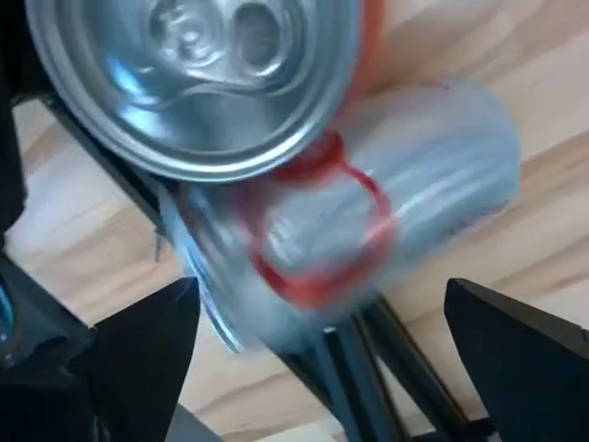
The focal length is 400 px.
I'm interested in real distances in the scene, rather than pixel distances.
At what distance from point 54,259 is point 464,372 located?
28.4 centimetres

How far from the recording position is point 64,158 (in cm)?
21.1

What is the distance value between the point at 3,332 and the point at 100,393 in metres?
0.274

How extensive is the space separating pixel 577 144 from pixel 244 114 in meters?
0.167

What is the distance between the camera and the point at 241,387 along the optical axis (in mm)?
299

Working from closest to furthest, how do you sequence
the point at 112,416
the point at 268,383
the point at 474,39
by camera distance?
1. the point at 112,416
2. the point at 474,39
3. the point at 268,383

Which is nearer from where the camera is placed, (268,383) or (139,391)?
(139,391)

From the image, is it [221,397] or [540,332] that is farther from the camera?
[221,397]

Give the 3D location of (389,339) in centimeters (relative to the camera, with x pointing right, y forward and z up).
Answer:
(6.0, 25.3, -7.5)

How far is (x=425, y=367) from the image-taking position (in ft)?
0.877

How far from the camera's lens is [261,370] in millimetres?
287

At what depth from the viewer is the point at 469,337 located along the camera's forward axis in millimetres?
95

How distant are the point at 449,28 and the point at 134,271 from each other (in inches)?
8.58

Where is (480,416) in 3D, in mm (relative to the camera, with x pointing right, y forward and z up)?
(139, 296, -147)

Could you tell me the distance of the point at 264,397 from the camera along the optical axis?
0.990 ft

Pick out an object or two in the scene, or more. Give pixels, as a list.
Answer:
- upright can (193, 80)
- tipped silver-grey can (384, 233)

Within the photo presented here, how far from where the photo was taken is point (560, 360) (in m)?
0.068

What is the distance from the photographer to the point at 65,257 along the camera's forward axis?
247 millimetres
